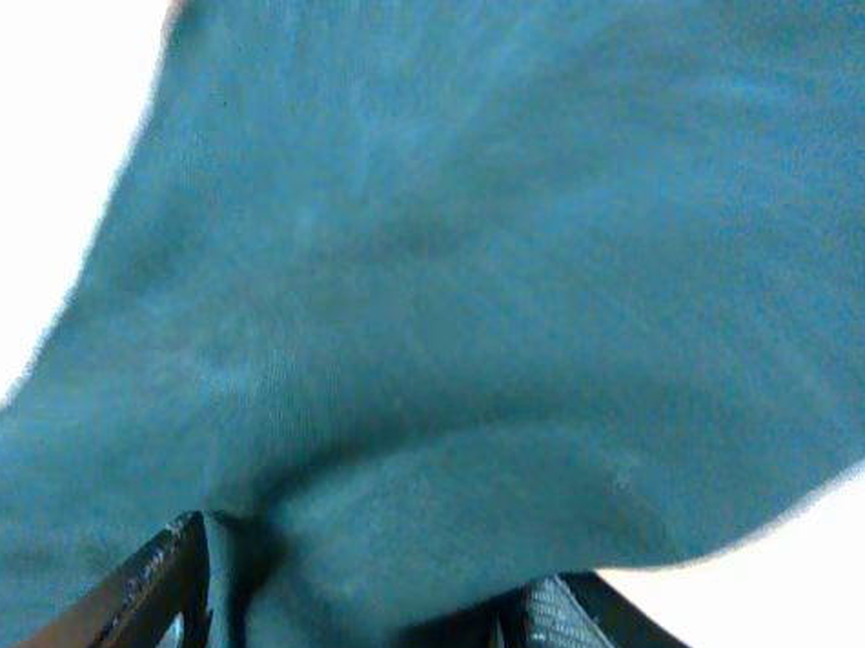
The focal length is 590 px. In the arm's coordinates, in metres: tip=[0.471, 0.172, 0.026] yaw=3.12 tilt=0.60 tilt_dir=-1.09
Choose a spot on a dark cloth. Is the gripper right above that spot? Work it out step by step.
Dark cloth: at (508, 308)
Spot straight below the gripper: (391, 518)
Offset right in the picture: about 0.021 m
Offset up in the picture: about 0.040 m
Picture right, in the arm's axes = (cos(yaw), sin(yaw)) = (cos(3.12), sin(3.12)) = (-1.000, 0.022)
Picture up, in the arm's axes = (-sin(yaw), cos(yaw)) = (-0.022, -1.000)
Move = offset right * picture right + offset up * picture up = 0.021 * (-1.000, 0.022) + 0.040 * (-0.022, -1.000) = (-0.022, -0.040) m
Goal = tip + move = (0.471, 0.172) + (-0.022, -0.040) = (0.449, 0.132) m
Distance to move = sqrt((-0.022)^2 + (-0.040)^2) = 0.046 m
Lined up (within 0.02 m)? 0.046 >= 0.02, so no
